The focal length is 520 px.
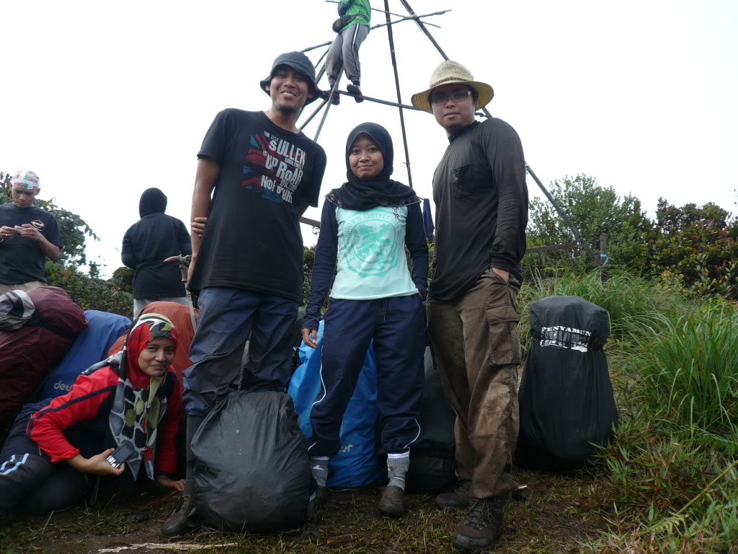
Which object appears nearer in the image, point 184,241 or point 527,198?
point 527,198

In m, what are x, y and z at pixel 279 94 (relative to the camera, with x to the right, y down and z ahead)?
(-0.44, -0.90, 2.58)

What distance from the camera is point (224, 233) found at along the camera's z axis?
242 cm

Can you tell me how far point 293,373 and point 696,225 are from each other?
799cm

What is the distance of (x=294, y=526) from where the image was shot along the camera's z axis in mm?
2107

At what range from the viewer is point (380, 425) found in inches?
106

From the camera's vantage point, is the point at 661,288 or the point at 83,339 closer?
the point at 83,339

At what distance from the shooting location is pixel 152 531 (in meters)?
2.21

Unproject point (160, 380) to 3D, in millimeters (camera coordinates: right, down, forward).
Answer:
(-1034, 513, 2576)

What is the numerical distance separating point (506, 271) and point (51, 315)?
232 cm

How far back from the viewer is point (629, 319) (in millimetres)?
4660

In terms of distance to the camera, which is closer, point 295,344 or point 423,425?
point 423,425

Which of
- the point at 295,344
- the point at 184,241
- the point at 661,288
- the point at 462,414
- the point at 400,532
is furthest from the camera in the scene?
the point at 661,288

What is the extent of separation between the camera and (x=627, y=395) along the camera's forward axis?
10.4 ft

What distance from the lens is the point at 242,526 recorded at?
2010mm

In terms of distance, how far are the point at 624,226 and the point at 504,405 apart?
6.81 metres

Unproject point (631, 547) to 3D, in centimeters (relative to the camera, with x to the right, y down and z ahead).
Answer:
(94, 97, 186)

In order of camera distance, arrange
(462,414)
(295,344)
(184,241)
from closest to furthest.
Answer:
(462,414), (295,344), (184,241)

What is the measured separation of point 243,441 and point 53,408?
0.96 metres

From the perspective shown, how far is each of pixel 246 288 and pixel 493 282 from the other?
1.11 metres

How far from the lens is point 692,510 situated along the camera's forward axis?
2.06 metres

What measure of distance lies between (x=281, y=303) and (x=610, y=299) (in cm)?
351

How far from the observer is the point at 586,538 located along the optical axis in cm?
209
